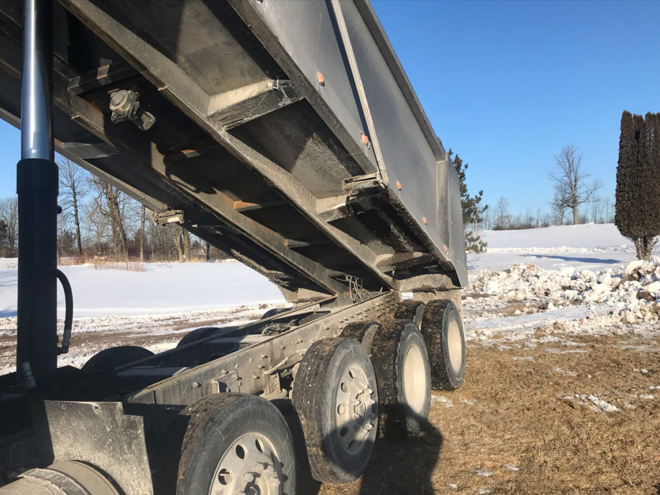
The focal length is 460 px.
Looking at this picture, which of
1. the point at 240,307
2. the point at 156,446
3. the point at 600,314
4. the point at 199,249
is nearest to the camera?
the point at 156,446

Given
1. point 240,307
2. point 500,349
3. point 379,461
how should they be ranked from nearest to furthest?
1. point 379,461
2. point 500,349
3. point 240,307

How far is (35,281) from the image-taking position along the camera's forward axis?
7.13ft

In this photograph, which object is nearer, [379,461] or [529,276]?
[379,461]

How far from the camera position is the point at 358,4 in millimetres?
3412

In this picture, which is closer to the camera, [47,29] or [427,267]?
[47,29]

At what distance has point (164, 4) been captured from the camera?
7.16ft

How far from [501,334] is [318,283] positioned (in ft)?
16.5

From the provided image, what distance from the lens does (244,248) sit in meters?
5.32

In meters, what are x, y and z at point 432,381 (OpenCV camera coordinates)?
(1.21, 1.59, 5.51)

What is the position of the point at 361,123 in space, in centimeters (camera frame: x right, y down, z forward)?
(23, -89, 332)

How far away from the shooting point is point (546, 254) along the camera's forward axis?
3378 cm

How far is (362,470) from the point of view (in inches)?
133

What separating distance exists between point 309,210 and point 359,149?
85cm

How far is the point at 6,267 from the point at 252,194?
32.8 meters

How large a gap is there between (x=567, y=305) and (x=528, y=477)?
33.5ft

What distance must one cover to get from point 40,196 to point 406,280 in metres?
4.82

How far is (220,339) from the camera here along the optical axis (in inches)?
172

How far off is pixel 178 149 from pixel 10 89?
1.06 meters

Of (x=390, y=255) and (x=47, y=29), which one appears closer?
(x=47, y=29)

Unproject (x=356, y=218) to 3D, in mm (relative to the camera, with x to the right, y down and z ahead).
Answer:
(247, -271, 4387)

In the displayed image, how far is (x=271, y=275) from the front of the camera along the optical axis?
5.96 meters

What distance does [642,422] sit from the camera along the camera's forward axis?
14.3 ft
